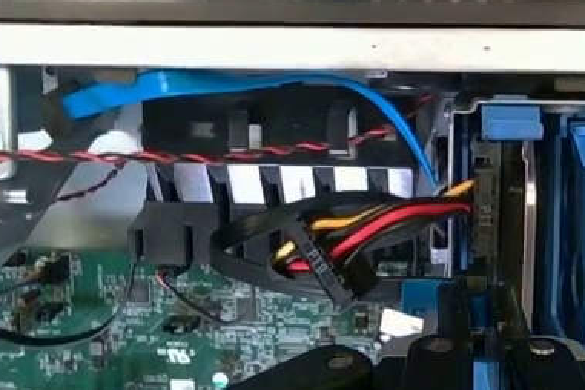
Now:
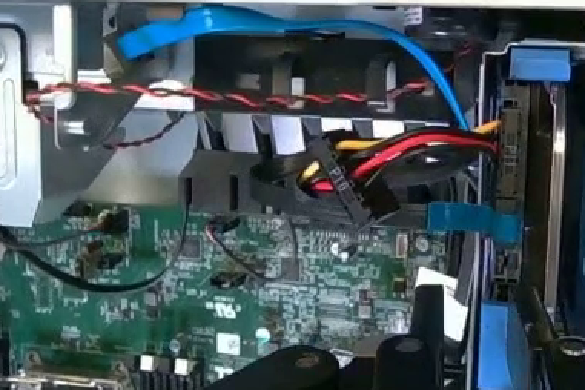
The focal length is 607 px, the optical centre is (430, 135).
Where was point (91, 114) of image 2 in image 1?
[34, 181]
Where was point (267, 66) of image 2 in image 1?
[222, 116]
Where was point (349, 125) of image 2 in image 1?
[310, 173]
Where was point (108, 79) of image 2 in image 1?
[50, 139]
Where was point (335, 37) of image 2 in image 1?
[292, 85]
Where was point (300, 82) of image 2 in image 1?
[257, 129]
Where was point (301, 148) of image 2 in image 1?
[261, 200]
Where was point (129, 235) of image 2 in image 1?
[70, 283]
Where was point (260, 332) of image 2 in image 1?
[217, 376]
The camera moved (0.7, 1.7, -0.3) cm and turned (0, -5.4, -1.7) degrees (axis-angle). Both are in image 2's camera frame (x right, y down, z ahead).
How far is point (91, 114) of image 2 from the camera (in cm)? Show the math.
Match in image 1: (34, 181)
Lens distortion: too large to triangulate
Depth: about 19.1 cm
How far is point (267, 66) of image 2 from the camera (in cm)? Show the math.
Match in image 1: (222, 116)
Lens distortion: small
Corrected for the turn = (222, 116) rotated by (0, 5.4, 1.7) degrees = (285, 111)
Shift in y = 111 - 66 = 45 px
Pixels from centre = 111 - 135 = -24 px
Depth = (focal length * move down - pixels from centre * move ahead) / shift = (607 * 1.7 - (-24) * (-0.3)) / 45 = (1031.9 - 7.2) / 45 = 1024.7 / 45 = 22.8 cm
